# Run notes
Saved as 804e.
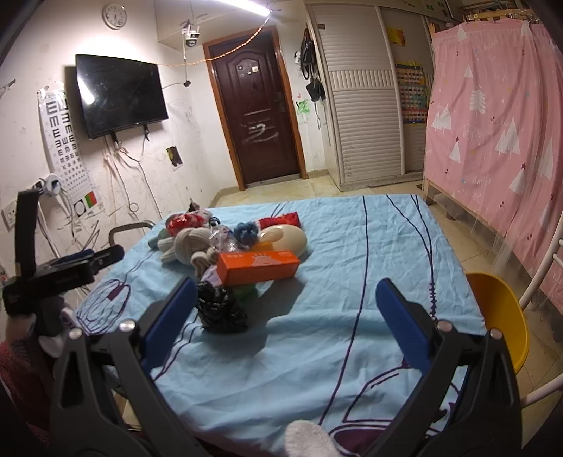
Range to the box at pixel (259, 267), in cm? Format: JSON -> {"result_cm": 21.3}
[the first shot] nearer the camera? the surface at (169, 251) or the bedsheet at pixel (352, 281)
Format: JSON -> {"result": "bedsheet at pixel (352, 281)"}
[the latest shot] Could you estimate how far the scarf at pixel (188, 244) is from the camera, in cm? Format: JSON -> {"result_cm": 28.1}
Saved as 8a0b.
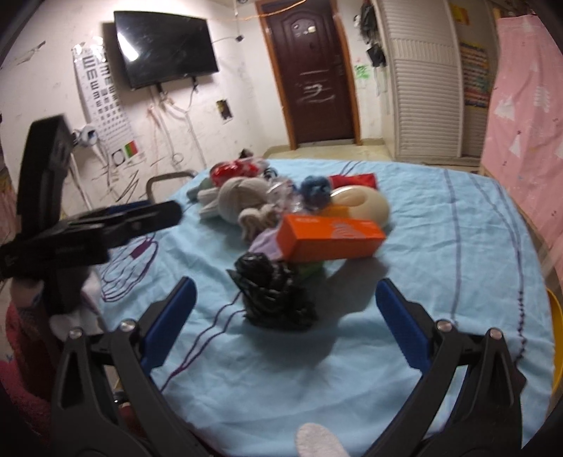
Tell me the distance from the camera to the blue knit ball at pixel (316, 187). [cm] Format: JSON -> {"result_cm": 20.0}
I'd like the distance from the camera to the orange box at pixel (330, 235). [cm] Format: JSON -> {"result_cm": 14.7}
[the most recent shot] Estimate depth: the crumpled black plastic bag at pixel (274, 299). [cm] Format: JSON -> {"result_cm": 12.3}
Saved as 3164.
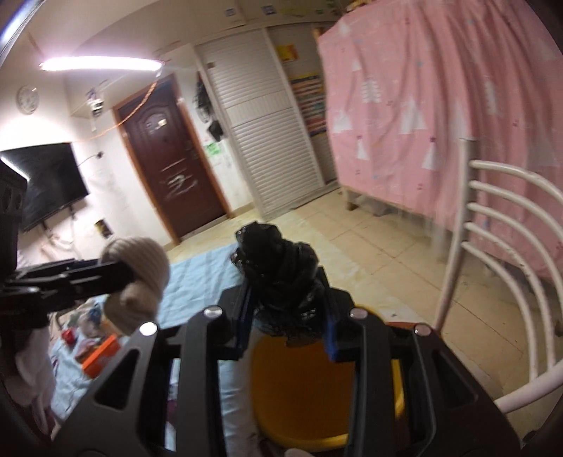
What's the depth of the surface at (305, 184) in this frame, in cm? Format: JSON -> {"result_cm": 230.3}
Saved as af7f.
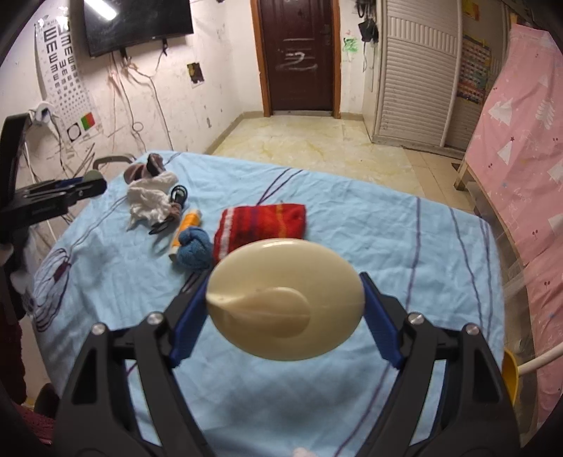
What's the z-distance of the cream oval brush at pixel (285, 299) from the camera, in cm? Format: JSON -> {"result_cm": 8.3}
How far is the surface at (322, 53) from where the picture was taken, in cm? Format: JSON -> {"result_cm": 181.2}
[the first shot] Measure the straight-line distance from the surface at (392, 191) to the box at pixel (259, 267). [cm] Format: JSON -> {"result_cm": 213.1}
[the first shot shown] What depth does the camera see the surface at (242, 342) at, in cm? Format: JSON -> {"result_cm": 18.0}
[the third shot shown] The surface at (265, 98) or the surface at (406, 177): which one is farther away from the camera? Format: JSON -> {"result": "surface at (265, 98)"}
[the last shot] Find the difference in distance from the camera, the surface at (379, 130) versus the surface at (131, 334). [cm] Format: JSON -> {"result_cm": 167.1}
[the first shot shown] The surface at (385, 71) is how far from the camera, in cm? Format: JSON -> {"result_cm": 156.8}
